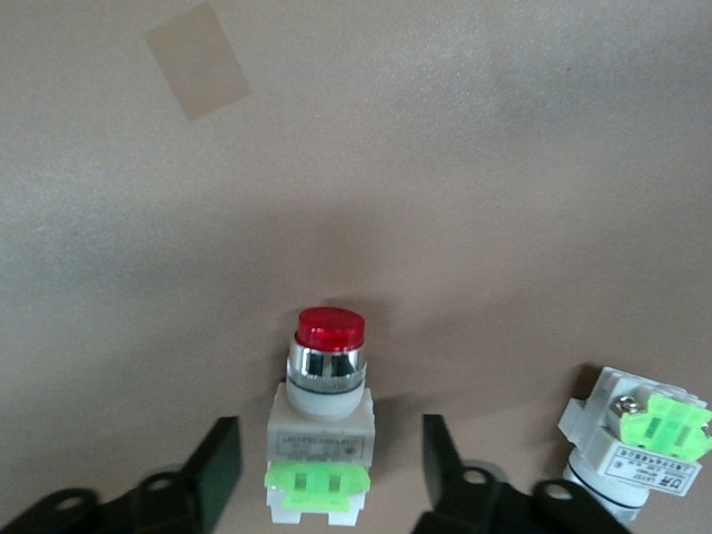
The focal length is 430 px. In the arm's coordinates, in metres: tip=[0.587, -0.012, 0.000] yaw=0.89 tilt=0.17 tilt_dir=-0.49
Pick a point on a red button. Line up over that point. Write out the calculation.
Red button: at (322, 428)
Spot straight below the gripper: (332, 434)
Gap right in the picture ≈ -0.002 m
Gap up in the picture ≈ 0.014 m
Picture right, in the arm's axes = (cos(yaw), sin(yaw)) = (cos(0.89), sin(0.89)) = (0.629, 0.777)
Picture up, in the arm's axes = (-sin(yaw), cos(yaw)) = (-0.777, 0.629)
Move = gap right * picture right + gap up * picture up = -0.002 * (0.629, 0.777) + 0.014 * (-0.777, 0.629) = (-0.012, 0.007) m
Goal = tip + move = (0.587, -0.012) + (-0.012, 0.007) = (0.575, -0.005) m
Distance to move = sqrt((-0.012)^2 + 0.007^2) = 0.014 m
Lined up before the move (within 0.02 m)? 0.014 < 0.02, so yes
